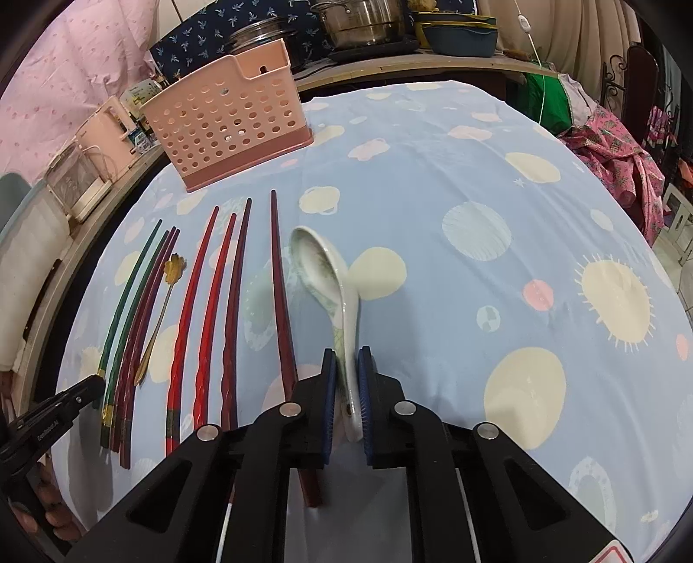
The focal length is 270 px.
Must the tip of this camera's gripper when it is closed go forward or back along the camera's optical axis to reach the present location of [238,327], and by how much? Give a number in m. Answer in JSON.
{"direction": "forward", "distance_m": 0.027}

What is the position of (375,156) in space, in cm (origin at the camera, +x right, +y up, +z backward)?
(2.5, 12.6, -22.7)

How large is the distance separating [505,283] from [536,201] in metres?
0.09

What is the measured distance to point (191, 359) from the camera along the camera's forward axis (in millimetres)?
150

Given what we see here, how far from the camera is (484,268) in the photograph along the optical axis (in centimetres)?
13.7

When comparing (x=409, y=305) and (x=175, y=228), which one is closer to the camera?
(x=409, y=305)

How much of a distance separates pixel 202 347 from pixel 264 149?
0.795 ft

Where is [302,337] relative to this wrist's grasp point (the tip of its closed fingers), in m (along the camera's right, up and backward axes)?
(-0.026, 0.012, -0.012)

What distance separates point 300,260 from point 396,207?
0.249 feet

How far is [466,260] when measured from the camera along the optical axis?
0.468 feet

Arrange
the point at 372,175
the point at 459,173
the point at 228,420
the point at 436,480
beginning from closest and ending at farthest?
the point at 436,480 < the point at 228,420 < the point at 459,173 < the point at 372,175

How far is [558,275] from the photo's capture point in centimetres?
12.2

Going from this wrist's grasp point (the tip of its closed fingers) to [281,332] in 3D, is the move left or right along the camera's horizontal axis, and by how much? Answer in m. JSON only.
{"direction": "left", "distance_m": 0.039}

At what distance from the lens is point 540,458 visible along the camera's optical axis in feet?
0.26

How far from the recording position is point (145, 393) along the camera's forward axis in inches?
5.63

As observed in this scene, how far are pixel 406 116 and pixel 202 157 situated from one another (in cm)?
25.9

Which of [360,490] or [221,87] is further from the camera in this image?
[221,87]

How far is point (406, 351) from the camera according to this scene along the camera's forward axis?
0.12 m

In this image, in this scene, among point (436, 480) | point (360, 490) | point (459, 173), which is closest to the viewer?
point (436, 480)

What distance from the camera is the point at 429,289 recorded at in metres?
0.14

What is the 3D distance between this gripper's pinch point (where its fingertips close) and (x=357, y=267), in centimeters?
5.8

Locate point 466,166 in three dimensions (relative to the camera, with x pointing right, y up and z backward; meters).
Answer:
(0.098, 0.103, -0.190)

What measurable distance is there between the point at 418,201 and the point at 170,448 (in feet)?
0.76

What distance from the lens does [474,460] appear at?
0.174 ft

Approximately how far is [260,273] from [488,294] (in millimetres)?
142

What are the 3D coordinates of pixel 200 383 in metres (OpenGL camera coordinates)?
(-0.089, -0.055, -0.137)

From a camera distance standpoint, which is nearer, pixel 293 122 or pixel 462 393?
pixel 462 393
